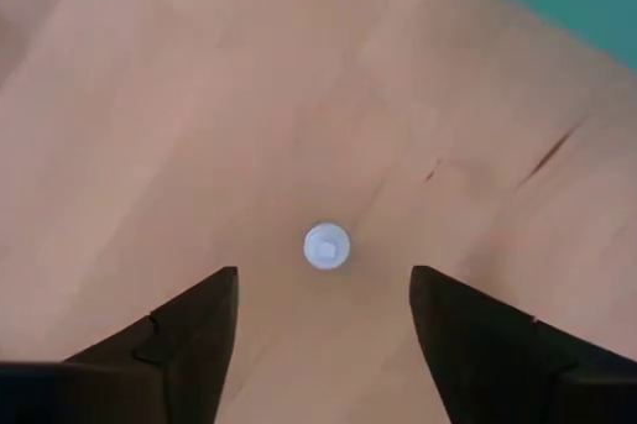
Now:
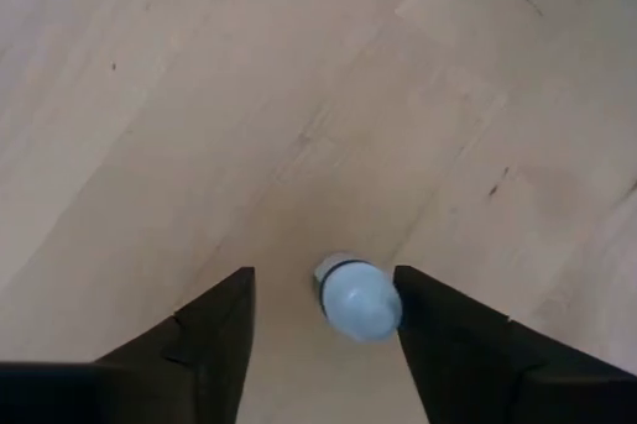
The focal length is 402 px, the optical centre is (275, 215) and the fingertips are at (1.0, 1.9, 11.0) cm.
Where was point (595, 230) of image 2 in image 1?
[506, 203]
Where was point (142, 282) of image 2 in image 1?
[184, 251]
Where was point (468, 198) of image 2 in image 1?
[410, 182]
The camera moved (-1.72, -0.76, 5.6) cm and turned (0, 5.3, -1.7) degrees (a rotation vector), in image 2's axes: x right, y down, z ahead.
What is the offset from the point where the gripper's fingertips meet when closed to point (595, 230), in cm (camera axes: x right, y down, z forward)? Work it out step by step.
In image 1: (506, 203)
Lens distortion: small
Without the rotation = (506, 203) rotated by (0, -5.3, 1.7) degrees = (459, 210)
Disparity in x = 459 - 595 = -136 px
Pixels from centre = 459 - 275 = 184 px
Depth = (focal length * move right - pixels from centre * move ahead) / disparity = (402 * (-1.72) - 184 * 5.6) / (-136) = (-691.44 - 1030.4) / (-136) = -1721.84 / (-136) = 12.7 cm
Right of the camera: about 10.3 cm
Down from the camera: about 0.5 cm
From the fingertips = (right, down, depth) - fingertips = (10.3, 0.5, 12.7) - (1.0, 1.9, 11.0) = (9.3, -1.4, 1.7) cm
Would closing now pinch that exact spot? no
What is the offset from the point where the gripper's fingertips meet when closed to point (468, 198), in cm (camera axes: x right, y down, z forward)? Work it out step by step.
In image 1: (410, 182)
Lens distortion: small
Without the rotation = (410, 182) rotated by (0, -5.3, 1.7) degrees = (371, 186)
Disparity in x = 371 - 468 = -97 px
Pixels from centre = 371 - 275 = 96 px
Depth = (focal length * move right - pixels from centre * move ahead) / disparity = (402 * (-1.72) - 96 * 5.6) / (-97) = (-691.44 - 537.6) / (-97) = -1229.04 / (-97) = 12.7 cm
Right of the camera = (x - centre x) * depth / focal length = (468 - 275) * 12.7 / 402 = 6.1 cm
Down from the camera = (y - centre y) * depth / focal length = (198 - 215) * 12.7 / 402 = -0.5 cm
From the fingertips = (right, down, depth) - fingertips = (6.1, -0.5, 12.7) - (1.0, 1.9, 11.0) = (5.1, -2.4, 1.7) cm
Would closing now pinch that exact spot? no
